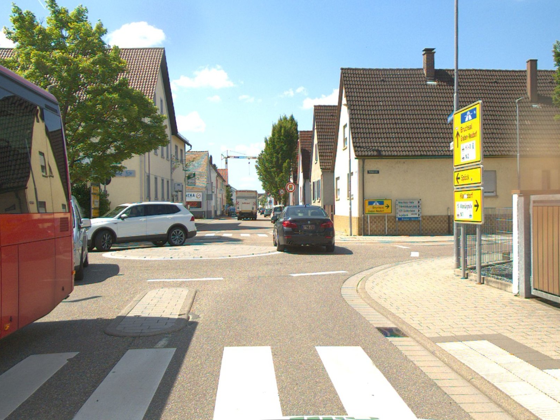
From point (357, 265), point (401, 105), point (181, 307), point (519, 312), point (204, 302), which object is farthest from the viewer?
point (401, 105)

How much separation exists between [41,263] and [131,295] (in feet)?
11.7

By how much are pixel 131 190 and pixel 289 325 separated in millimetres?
35205

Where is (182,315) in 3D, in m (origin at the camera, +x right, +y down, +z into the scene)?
(-1.35, 1.40, 7.90)

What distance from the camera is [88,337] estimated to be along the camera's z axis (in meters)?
6.78

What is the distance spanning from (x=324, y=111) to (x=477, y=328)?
1563 inches

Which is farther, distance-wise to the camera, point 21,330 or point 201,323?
point 201,323

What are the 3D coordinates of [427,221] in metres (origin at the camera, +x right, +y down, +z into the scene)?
(7.52, 0.53, 28.44)

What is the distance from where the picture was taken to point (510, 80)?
32.1m

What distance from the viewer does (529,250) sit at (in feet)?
29.5

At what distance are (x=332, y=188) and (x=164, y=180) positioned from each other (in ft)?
49.6

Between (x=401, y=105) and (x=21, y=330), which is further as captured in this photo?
(x=401, y=105)

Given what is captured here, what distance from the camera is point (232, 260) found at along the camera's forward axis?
15750 millimetres

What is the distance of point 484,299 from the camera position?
8857 millimetres

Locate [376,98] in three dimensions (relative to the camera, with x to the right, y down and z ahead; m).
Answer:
(5.31, -5.83, 30.91)

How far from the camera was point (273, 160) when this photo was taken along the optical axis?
5475 cm

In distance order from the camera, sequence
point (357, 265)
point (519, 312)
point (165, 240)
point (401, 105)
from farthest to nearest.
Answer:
point (401, 105) → point (165, 240) → point (357, 265) → point (519, 312)

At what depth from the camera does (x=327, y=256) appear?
55.5 feet

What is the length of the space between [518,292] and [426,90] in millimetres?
23704

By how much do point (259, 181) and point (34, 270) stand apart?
61818 millimetres

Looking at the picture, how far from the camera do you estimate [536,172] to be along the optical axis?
28.9m

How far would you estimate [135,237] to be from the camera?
20.7m

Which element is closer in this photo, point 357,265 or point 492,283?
point 492,283
